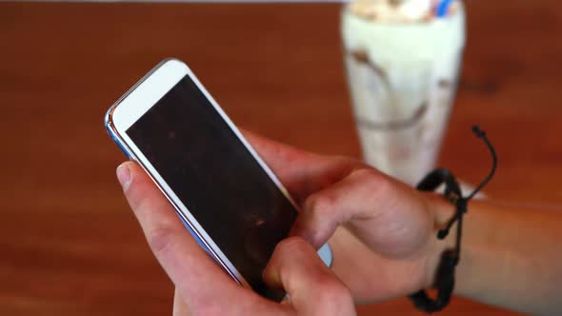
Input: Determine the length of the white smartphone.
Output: 13.6 cm
